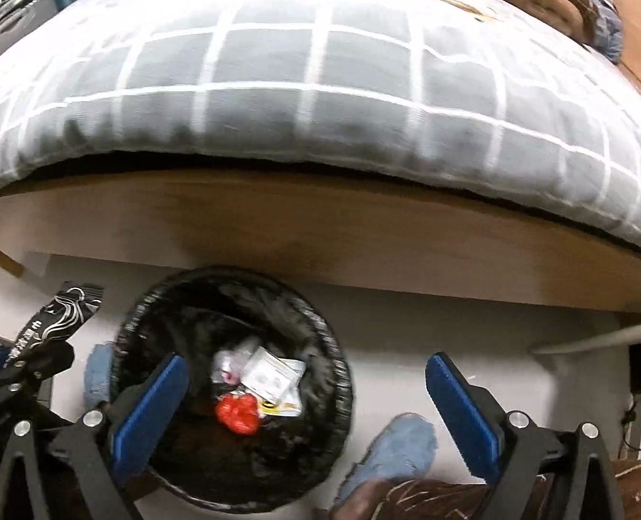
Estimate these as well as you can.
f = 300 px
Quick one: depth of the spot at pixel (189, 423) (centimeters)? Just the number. 36.1
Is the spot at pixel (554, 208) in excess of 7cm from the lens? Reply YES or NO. YES
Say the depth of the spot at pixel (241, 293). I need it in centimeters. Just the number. 34.1
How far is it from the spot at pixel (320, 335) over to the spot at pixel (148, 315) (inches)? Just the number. 7.9
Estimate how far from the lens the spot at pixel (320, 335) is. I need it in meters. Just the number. 0.294
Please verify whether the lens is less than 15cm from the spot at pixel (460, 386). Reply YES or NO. YES
